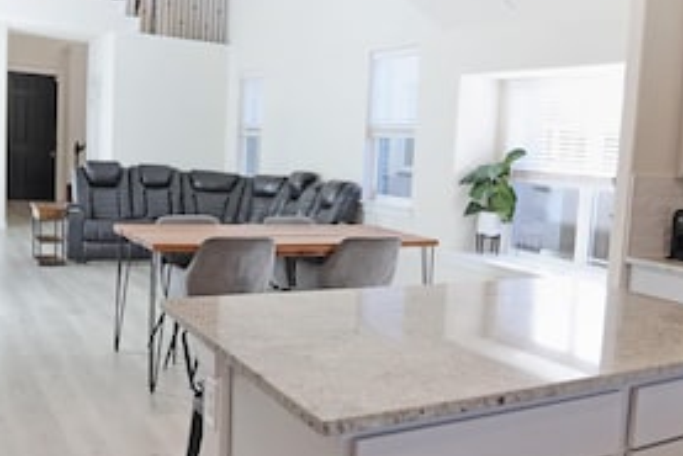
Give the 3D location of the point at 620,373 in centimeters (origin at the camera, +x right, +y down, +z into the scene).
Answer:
(63, 33, 176)

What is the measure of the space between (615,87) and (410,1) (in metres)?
1.91

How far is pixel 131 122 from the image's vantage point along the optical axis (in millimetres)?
10391

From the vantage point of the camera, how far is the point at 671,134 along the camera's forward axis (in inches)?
158

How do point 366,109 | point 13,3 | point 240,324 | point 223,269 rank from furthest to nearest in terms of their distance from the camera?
point 13,3 → point 366,109 → point 223,269 → point 240,324

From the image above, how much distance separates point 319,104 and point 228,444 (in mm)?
6690

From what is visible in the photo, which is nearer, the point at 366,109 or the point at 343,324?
the point at 343,324

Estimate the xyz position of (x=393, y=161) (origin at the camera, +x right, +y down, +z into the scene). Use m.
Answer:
(0.49, -0.60, 7.44)

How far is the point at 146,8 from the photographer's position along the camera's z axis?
1068cm

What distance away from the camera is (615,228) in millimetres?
4016

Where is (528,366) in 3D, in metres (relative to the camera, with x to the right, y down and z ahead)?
(0.42, 0.31, 1.79)

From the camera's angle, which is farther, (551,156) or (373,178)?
(373,178)

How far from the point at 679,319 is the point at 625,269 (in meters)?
1.68

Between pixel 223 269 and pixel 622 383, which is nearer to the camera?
pixel 622 383

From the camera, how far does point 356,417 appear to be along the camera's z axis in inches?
56.4

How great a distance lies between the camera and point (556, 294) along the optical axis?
2731 mm

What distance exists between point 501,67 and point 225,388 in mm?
4182

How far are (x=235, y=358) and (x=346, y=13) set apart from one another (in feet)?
21.5

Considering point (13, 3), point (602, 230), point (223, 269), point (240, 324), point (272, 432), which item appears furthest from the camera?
point (13, 3)

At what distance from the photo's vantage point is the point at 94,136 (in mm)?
11293

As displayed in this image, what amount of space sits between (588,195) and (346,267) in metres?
1.80

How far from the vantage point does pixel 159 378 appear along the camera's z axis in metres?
4.63

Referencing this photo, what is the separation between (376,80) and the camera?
24.7 ft
